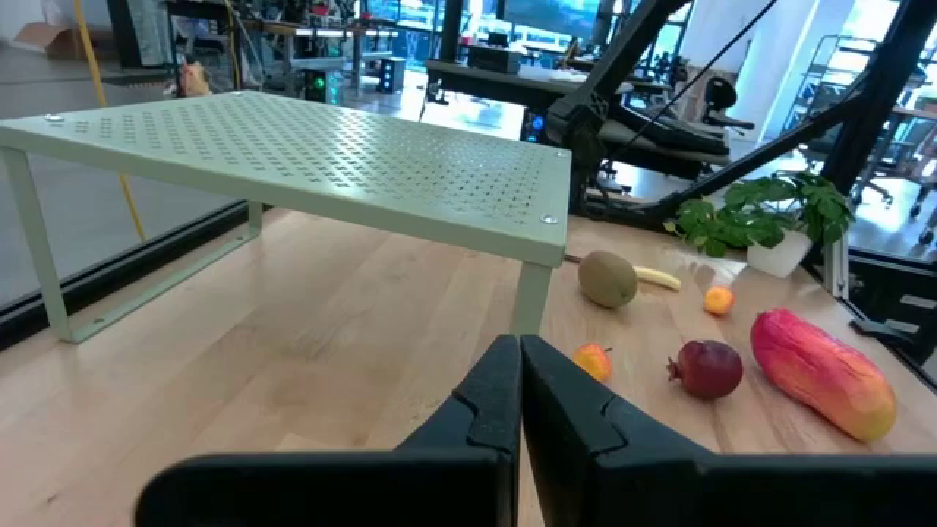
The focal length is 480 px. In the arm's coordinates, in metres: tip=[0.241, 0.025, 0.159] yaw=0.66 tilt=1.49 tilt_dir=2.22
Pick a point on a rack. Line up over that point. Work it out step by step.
Rack: pixel (306, 147)
Going straight down, the gripper lands: below the picture
Gap right in the picture ≈ -0.115 m
Gap up in the picture ≈ 0.211 m
Picture right, in the arm's axes = (cos(yaw), sin(yaw)) = (cos(0.66), sin(0.66)) = (0.790, 0.613)
Picture up, in the arm's axes = (-sin(yaw), cos(yaw)) = (-0.613, 0.790)
Move = gap right × picture right + gap up × picture up = -0.115 × (0.790, 0.613) + 0.211 × (-0.613, 0.790) = (-0.220, 0.096) m
Target = tip + move = (0.241, 0.025) + (-0.220, 0.096) = (0.021, 0.121) m
Distance to move = √((-0.220)² + 0.096²) = 0.240 m
Already lined up (within 0.02 m)? 0.240 ≥ 0.02, so no
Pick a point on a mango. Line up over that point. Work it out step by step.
Mango: pixel (820, 372)
Going straight down, the gripper lands: below the picture
Gap right in the picture ≈ 0.282 m
Gap up in the picture ≈ 0.207 m
Picture right, in the arm's axes = (cos(yaw), sin(yaw)) = (cos(0.66), sin(0.66)) = (0.790, 0.613)
Picture up, in the arm's axes = (-sin(yaw), cos(yaw)) = (-0.613, 0.790)
Move = gap right × picture right + gap up × picture up = 0.282 × (0.790, 0.613) + 0.207 × (-0.613, 0.790) = (0.096, 0.336) m
Target = tip + move = (0.241, 0.025) + (0.096, 0.336) = (0.337, 0.361) m
Distance to move = √(0.096² + 0.336²) = 0.349 m
Already lined up (within 0.02 m)? 0.349 ≥ 0.02, so no
